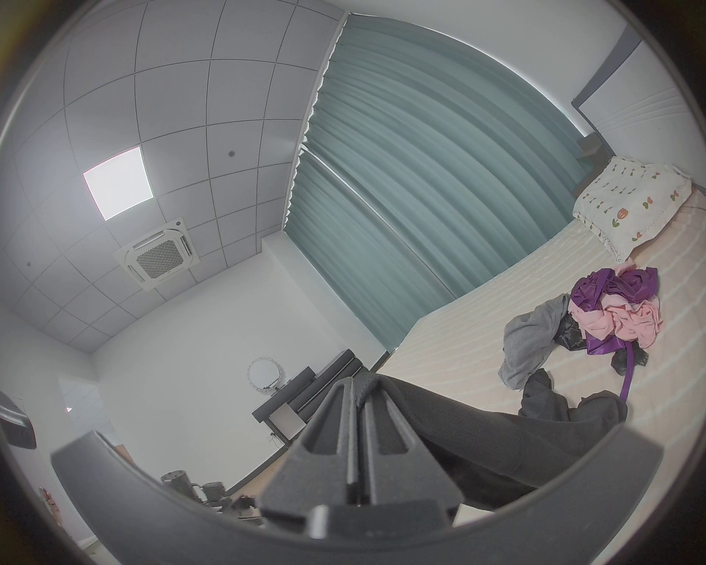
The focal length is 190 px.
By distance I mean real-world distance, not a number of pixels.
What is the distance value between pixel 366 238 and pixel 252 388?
2.640m

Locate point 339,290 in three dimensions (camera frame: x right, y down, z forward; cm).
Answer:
(-21.7, 12.7, 313.7)

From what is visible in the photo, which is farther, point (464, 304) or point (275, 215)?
point (275, 215)

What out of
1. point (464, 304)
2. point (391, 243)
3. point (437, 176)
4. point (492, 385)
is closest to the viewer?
point (492, 385)

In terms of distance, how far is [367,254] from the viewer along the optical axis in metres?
2.337

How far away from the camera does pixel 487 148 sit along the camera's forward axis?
1.007m

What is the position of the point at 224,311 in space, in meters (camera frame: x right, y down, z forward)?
(-2.081, 0.464, 2.721)

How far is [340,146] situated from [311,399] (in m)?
3.129

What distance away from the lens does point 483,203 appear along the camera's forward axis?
4.050 ft

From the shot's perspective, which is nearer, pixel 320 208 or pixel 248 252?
pixel 320 208

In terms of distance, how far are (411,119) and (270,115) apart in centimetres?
143.9

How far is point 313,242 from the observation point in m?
2.969

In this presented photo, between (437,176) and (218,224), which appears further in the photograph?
(218,224)

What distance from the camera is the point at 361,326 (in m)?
3.097

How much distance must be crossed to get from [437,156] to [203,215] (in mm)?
2598

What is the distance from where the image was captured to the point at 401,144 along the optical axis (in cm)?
140.0

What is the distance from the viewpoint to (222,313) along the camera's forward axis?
2699 millimetres

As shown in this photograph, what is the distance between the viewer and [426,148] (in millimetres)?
1297

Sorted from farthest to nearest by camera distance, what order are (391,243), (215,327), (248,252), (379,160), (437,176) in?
(248,252)
(215,327)
(391,243)
(379,160)
(437,176)

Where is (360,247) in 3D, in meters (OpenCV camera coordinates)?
(0.102, -0.443, 2.349)

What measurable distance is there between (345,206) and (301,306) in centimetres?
183.6

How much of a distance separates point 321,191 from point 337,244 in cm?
73.6

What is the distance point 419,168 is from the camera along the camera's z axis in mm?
1428
